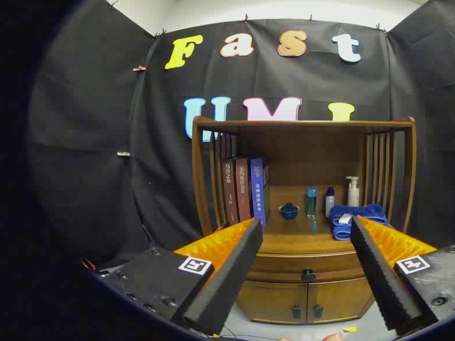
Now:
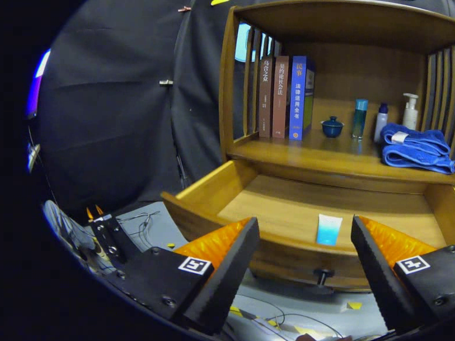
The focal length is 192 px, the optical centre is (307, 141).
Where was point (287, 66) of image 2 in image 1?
[246, 168]
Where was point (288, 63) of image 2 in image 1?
[247, 166]
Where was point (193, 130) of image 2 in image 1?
[155, 201]
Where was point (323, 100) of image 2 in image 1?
[278, 187]
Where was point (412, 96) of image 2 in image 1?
[353, 178]
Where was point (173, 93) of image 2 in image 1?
[132, 165]
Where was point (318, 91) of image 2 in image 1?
[273, 179]
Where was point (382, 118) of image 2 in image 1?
[330, 200]
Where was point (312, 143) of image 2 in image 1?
[275, 227]
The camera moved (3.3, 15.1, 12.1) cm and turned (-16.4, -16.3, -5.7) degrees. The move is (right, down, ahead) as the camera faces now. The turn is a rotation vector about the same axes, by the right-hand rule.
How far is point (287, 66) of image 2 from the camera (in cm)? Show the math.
In image 1: (246, 168)
Lens distortion: too large to triangulate
Estimated depth ≈ 49.4 cm
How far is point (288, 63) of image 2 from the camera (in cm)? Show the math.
In image 1: (247, 166)
Lens distortion: too large to triangulate
Estimated depth ≈ 49.2 cm
